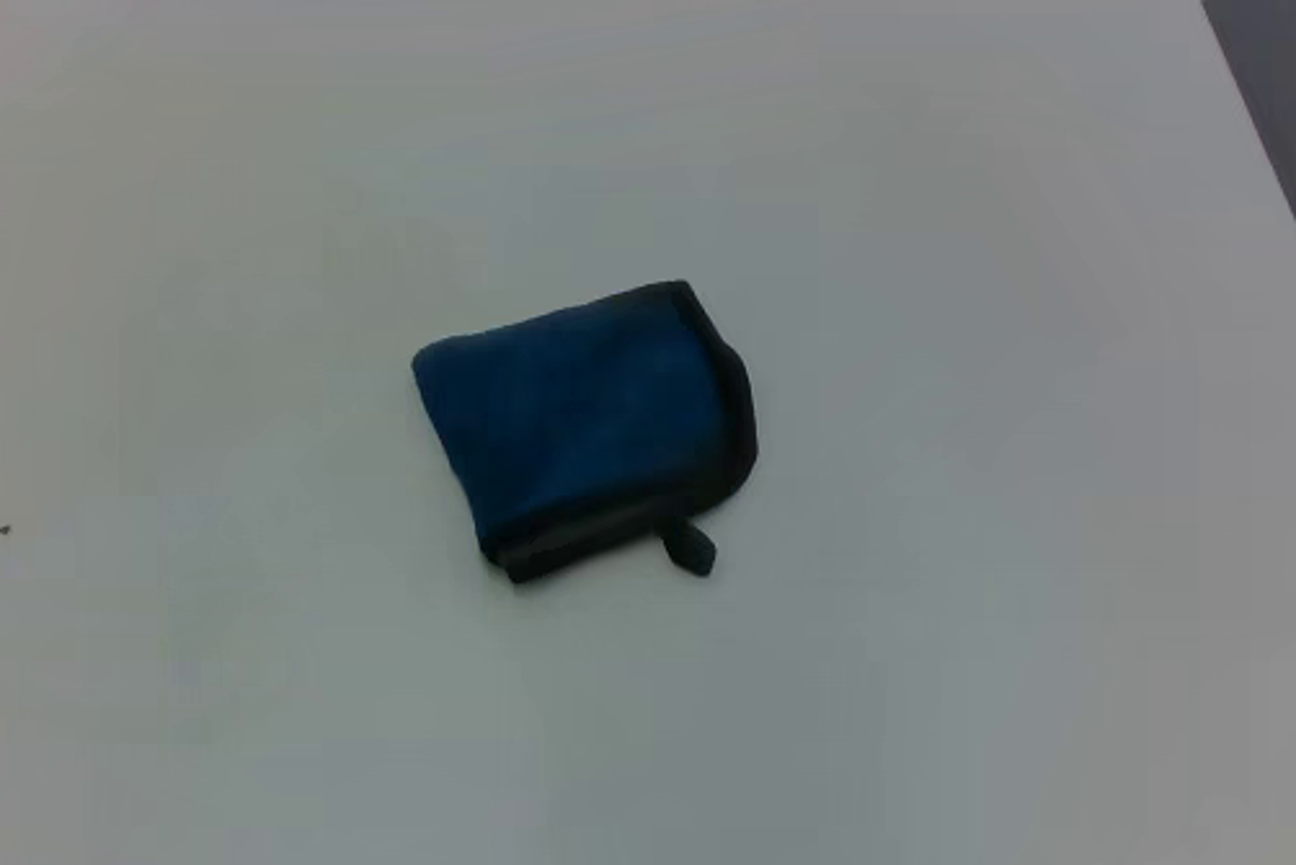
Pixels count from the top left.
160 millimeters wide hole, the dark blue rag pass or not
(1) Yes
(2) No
1
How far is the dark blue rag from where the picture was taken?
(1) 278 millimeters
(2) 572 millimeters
2
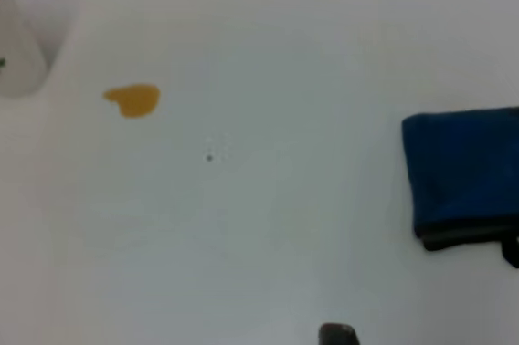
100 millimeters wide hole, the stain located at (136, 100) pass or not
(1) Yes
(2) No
1
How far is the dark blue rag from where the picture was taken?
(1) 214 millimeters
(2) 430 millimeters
2
